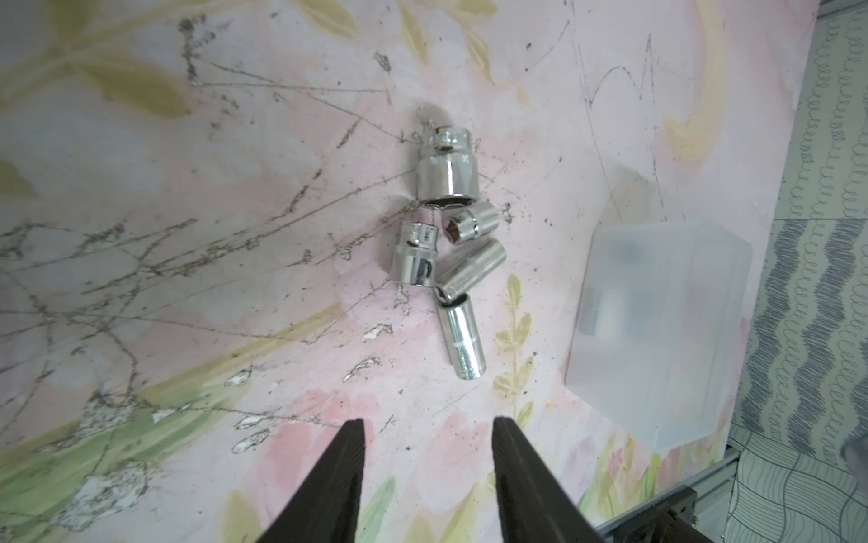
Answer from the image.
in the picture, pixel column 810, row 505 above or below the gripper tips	below
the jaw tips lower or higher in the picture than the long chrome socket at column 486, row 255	lower
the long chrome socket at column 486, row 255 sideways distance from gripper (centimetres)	right by 4
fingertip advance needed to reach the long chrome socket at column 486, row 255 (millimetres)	102
